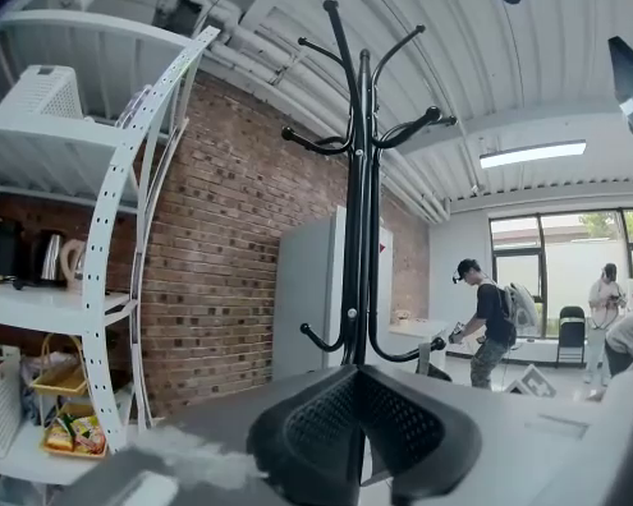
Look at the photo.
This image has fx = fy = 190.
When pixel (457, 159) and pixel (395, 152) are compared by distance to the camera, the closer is pixel (395, 152).
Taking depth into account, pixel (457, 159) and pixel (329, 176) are 174 cm apart.
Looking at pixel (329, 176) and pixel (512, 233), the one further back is pixel (512, 233).
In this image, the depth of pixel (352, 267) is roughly 26 cm.
